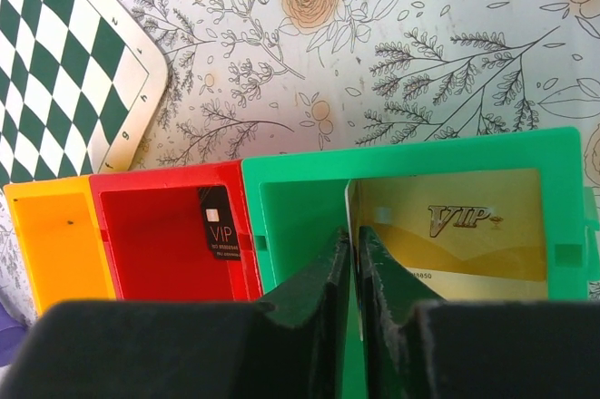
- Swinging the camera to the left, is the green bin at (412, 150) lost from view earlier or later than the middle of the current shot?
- Earlier
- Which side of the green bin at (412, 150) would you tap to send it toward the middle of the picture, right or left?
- Right
